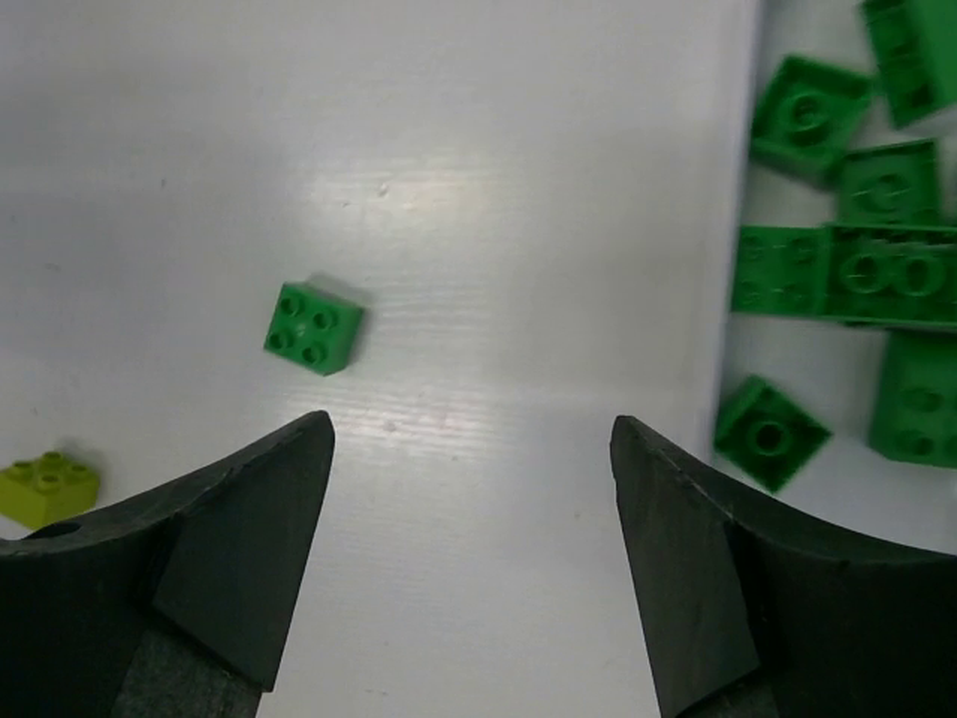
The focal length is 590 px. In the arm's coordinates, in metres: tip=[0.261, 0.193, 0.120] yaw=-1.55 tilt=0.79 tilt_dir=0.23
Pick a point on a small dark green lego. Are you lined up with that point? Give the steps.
Small dark green lego: pixel (766, 434)
Where the gripper would land, going straight down: (533, 372)
Error right in the picture ~ 0.091 m
Error up in the picture ~ -0.019 m
Picture right, in the arm's axes = (cos(yaw), sin(yaw)) = (cos(-1.55), sin(-1.55)) = (0.021, -1.000)
Picture up, in the arm's axes = (-sin(yaw), cos(yaw)) = (1.000, 0.021)
Move = error right * picture right + error up * picture up = 0.091 * (0.021, -1.000) + (-0.019) * (1.000, 0.021) = (-0.017, -0.091) m
Goal = tip + move = (0.261, 0.193) + (-0.017, -0.091) = (0.244, 0.102) m
Distance to move = sqrt((-0.017)**2 + (-0.091)**2) = 0.093 m
Lined up (within 0.02 m)? 0.093 >= 0.02, so no
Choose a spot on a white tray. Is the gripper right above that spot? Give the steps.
White tray: pixel (516, 171)
Where the gripper would land, going straight down: (533, 372)
Error right in the picture ~ -0.007 m
Error up in the picture ~ 0.084 m
Picture right, in the arm's axes = (cos(yaw), sin(yaw)) = (cos(-1.55), sin(-1.55)) = (0.021, -1.000)
Picture up, in the arm's axes = (-sin(yaw), cos(yaw)) = (1.000, 0.021)
Move = error right * picture right + error up * picture up = -0.007 * (0.021, -1.000) + 0.084 * (1.000, 0.021) = (0.084, 0.009) m
Goal = tip + move = (0.261, 0.193) + (0.084, 0.009) = (0.345, 0.202) m
Distance to move = sqrt(0.084**2 + 0.009**2) = 0.084 m
Lined up (within 0.02 m)? 0.084 >= 0.02, so no
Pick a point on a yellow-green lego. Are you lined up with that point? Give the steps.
Yellow-green lego: pixel (48, 489)
Where the gripper would land, going straight down: (533, 372)
Error right in the picture ~ -0.228 m
Error up in the picture ~ -0.058 m
Picture right, in the arm's axes = (cos(yaw), sin(yaw)) = (cos(-1.55), sin(-1.55)) = (0.021, -1.000)
Picture up, in the arm's axes = (-sin(yaw), cos(yaw)) = (1.000, 0.021)
Move = error right * picture right + error up * picture up = -0.228 * (0.021, -1.000) + (-0.058) * (1.000, 0.021) = (-0.063, 0.227) m
Goal = tip + move = (0.261, 0.193) + (-0.063, 0.227) = (0.198, 0.420) m
Distance to move = sqrt((-0.063)**2 + 0.227**2) = 0.236 m
Lined up (within 0.02 m)? 0.236 >= 0.02, so no
